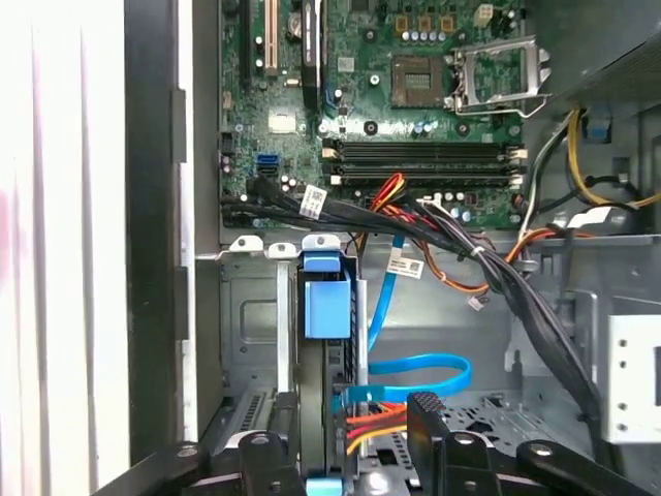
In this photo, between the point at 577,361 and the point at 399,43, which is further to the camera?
the point at 399,43

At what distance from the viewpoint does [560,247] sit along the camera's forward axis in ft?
0.91

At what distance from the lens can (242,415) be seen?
28.6 centimetres

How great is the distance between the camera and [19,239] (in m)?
0.34

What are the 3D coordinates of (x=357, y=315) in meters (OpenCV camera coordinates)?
(0.015, 0.031, 0.200)

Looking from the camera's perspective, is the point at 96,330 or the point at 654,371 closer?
the point at 654,371

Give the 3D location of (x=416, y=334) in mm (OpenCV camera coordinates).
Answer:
(75, 69, 349)

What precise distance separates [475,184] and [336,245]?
191mm

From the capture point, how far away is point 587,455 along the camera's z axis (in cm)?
25.8

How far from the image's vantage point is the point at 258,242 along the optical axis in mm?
186

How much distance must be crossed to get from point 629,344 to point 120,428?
36.8 cm

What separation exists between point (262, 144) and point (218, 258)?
0.16 m

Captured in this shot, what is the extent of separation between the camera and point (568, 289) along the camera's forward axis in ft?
0.89

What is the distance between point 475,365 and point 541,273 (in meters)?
0.10

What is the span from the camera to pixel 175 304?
0.568 feet

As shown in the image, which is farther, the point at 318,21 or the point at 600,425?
the point at 318,21

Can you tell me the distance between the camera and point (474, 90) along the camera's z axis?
1.069 feet

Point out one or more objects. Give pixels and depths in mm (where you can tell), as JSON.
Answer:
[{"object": "blue-framed disk", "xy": [326, 310], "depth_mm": 189}, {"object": "case wall", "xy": [207, 310]}]
